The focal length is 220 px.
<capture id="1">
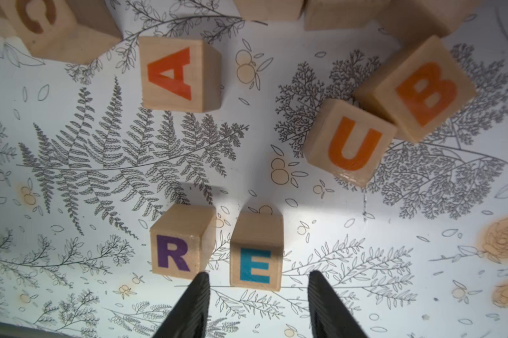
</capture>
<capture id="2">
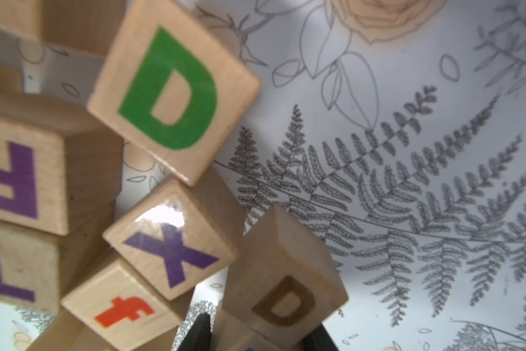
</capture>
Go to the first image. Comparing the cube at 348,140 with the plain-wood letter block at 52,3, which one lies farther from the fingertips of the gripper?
plain-wood letter block
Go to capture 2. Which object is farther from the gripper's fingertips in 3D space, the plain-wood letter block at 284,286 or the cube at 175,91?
cube
